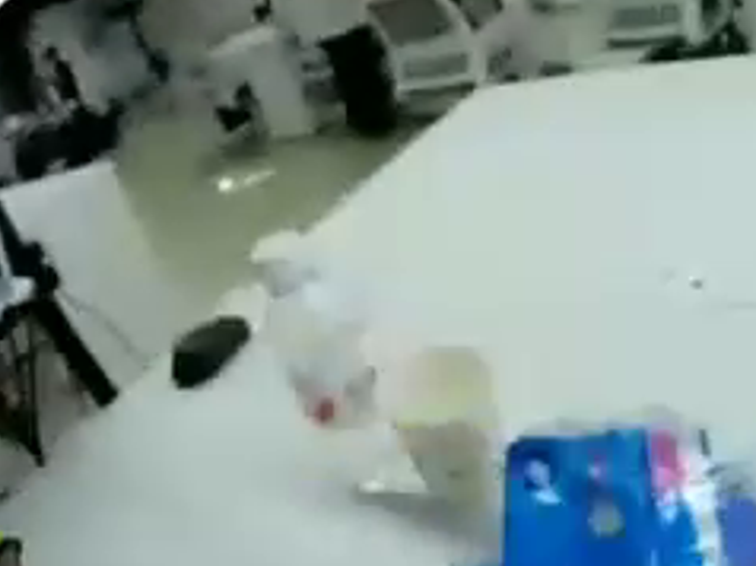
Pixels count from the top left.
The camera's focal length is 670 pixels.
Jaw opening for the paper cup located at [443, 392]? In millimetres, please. I'd estimate 50 mm.
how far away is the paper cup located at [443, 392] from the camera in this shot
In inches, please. It's about 14.4 in away.
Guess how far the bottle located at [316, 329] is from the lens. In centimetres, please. Its depth is about 37.0 cm.
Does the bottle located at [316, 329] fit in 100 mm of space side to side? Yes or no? yes
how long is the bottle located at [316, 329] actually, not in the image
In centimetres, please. That's around 11.9 cm.
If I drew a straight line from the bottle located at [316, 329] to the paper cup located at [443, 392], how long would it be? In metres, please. Around 0.079 m, point to point.
